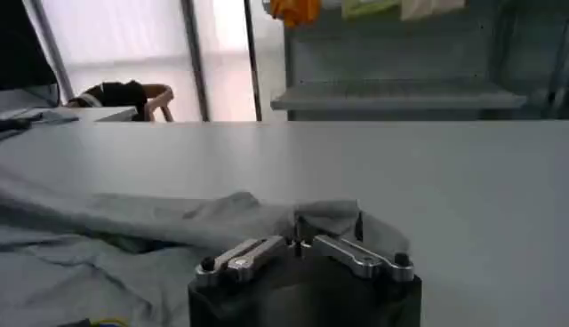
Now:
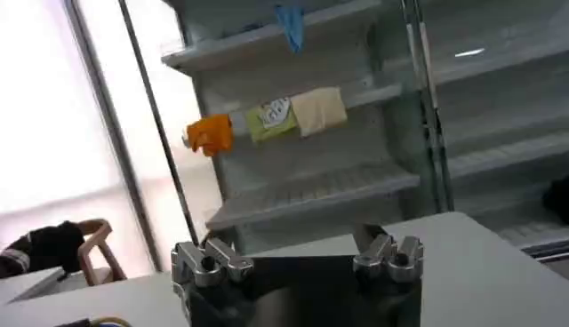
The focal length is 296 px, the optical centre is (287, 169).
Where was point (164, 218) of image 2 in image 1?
[223, 97]
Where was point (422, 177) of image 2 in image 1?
[529, 99]
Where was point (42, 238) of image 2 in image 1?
[111, 92]
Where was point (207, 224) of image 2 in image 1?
[271, 103]
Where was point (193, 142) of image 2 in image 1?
[274, 7]
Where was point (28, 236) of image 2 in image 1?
[100, 87]
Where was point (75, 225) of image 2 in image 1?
[140, 86]
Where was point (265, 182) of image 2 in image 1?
[335, 77]
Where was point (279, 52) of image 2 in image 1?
out of view
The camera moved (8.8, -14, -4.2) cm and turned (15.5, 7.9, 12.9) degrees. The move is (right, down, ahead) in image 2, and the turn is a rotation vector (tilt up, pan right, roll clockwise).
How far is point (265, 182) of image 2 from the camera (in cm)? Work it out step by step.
Match in image 1: (335, 77)
Lens distortion: small
Corrected for the turn = (335, 77) rotated by (-15.5, -7.9, -12.9) degrees = (281, 156)
Shift in y = 156 - 182 = -26 px
Pixels from centre = 156 - 169 = -13 px
Depth = (focal length * move down - pixels from centre * move ahead) / shift = (296 * (-14) - (-13) * (-4.2)) / (-26) = (-4144 - 54.6) / (-26) = -4198.6 / (-26) = 161.5 cm
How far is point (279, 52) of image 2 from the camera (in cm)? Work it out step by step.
Match in image 1: out of view, so can't triangulate
Depth ≈ 146.5 cm
